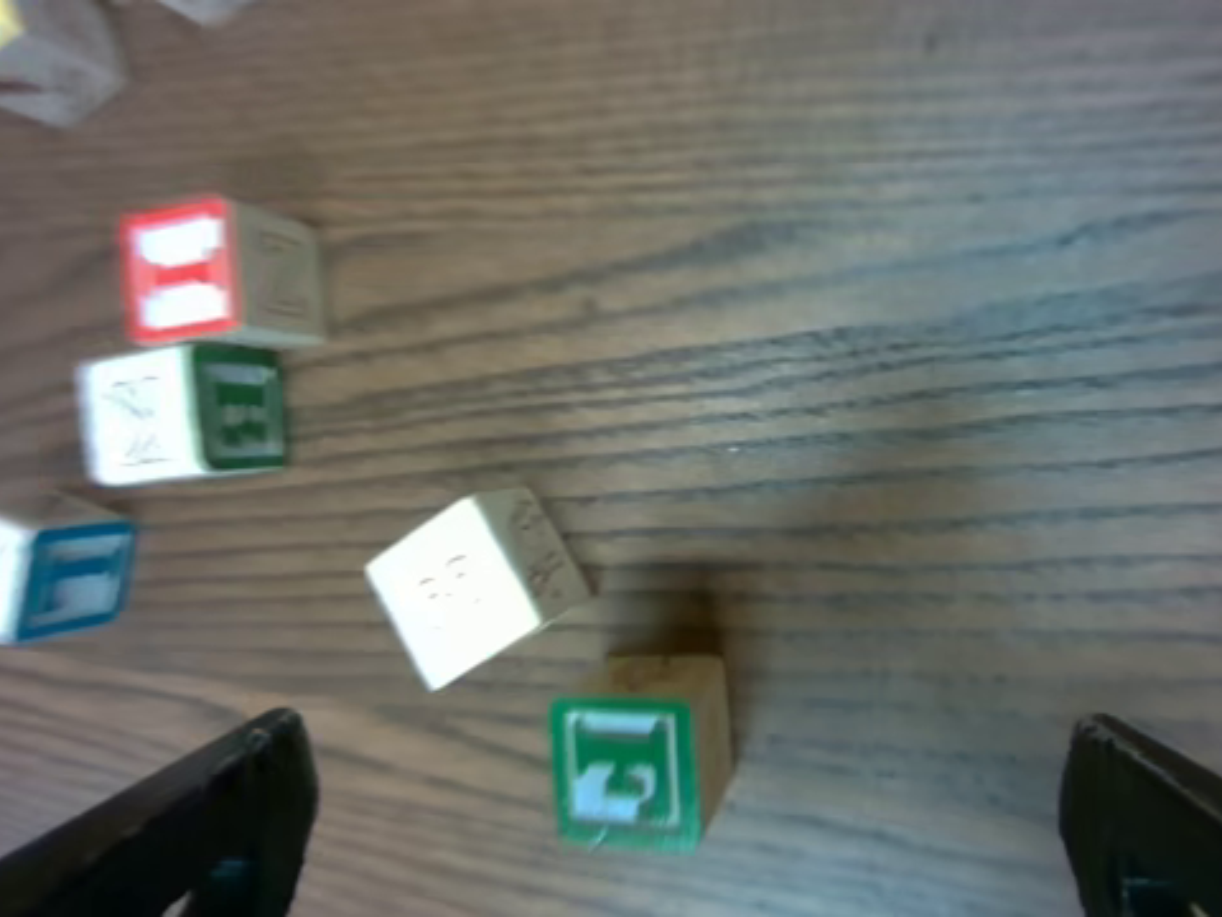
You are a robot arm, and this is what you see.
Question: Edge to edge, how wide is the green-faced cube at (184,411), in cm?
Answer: The green-faced cube at (184,411): about 2.9cm.

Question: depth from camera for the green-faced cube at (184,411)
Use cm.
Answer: It's about 18.4cm away.

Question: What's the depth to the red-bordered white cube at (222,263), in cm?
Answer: Looks like 17.9cm.

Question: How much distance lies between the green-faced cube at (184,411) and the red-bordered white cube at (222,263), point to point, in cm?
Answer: Somewhere around 3.4cm.

